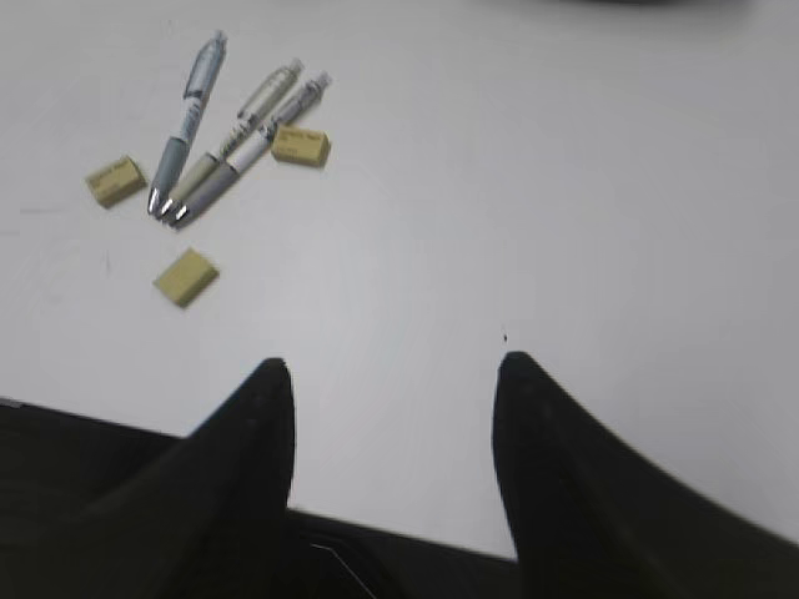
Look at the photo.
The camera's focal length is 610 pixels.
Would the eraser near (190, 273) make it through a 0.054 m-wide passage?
yes

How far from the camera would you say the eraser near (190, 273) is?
Estimated at 36.1 cm.

